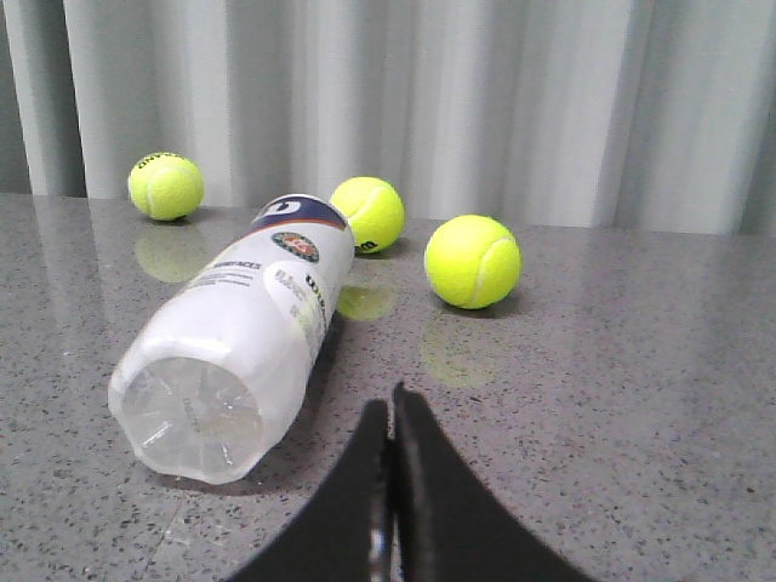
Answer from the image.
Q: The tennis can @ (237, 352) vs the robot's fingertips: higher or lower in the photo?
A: higher
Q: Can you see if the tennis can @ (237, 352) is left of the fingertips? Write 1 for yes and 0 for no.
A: 1
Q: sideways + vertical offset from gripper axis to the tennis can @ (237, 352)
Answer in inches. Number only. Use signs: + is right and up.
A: [-2.3, -1.4]
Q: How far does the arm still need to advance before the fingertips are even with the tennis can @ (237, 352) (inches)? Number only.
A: 4.0
